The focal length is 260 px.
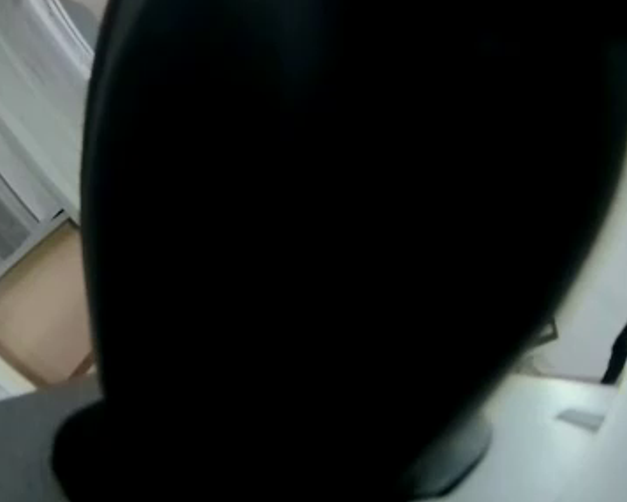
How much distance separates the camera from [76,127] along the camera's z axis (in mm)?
311

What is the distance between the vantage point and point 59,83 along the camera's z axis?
290 mm

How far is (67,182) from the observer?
0.858ft

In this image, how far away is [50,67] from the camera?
27.2 cm

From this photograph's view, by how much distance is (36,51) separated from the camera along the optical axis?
24.0 centimetres

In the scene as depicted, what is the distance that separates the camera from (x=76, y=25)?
31.6 cm
